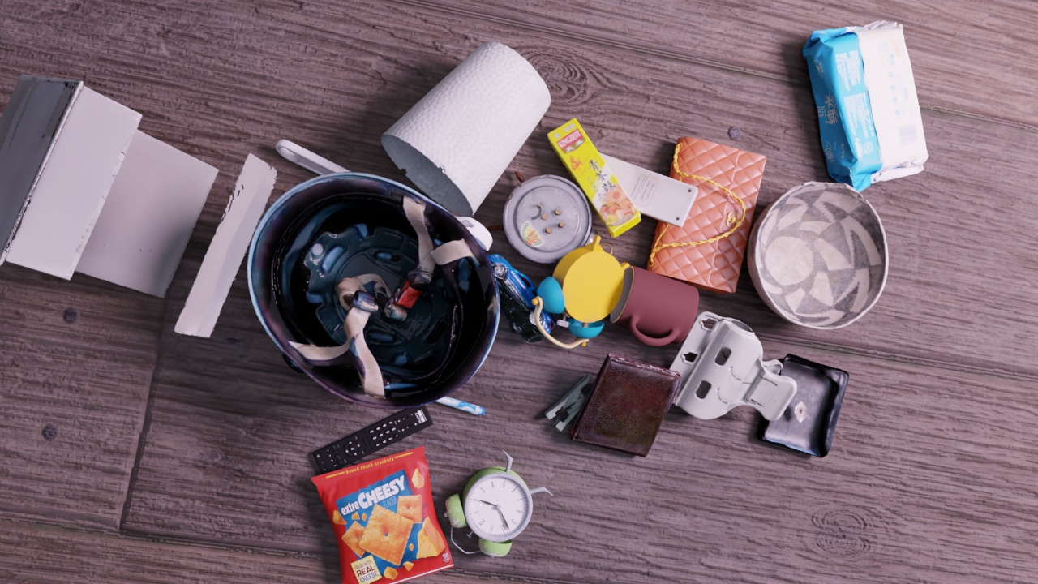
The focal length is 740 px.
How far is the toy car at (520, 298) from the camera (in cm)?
88.1
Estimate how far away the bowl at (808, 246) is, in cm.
91.1
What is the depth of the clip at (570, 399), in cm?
89.9
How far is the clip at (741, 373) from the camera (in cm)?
88.9
